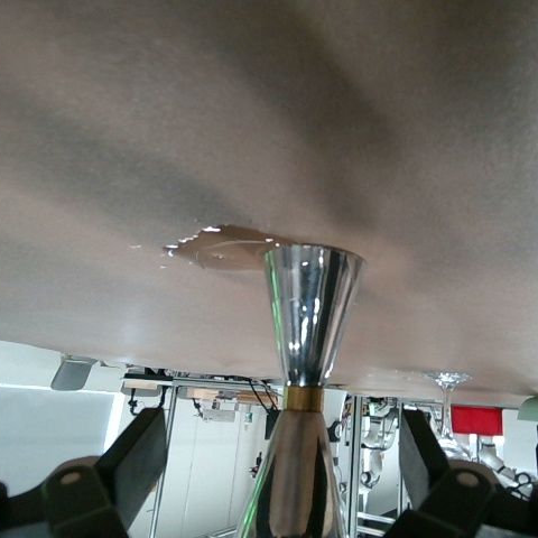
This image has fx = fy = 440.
**In which direction and by how much should the end effector translate sideways to align with the shiny silver cone-shaped metal jigger at (x=295, y=501), in cm? Answer in JSON. Use signs: + is right.**
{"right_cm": 0.6}

**Along the gripper's own up/down axis, how far is the shiny silver cone-shaped metal jigger at (x=295, y=501) from the gripper's pointing line, in cm? Answer in JSON. Positive means up.**
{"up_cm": -0.8}

